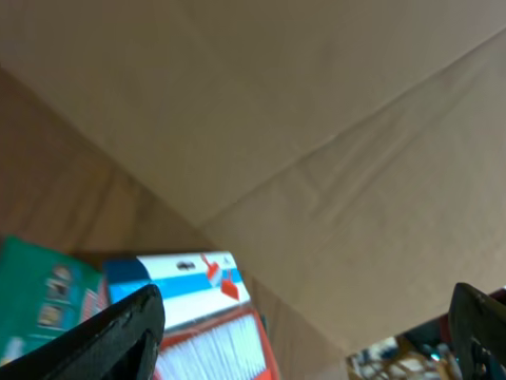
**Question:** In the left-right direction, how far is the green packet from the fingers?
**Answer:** left 17.3 cm

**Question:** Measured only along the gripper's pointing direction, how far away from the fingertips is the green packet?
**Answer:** approx. 10.0 cm

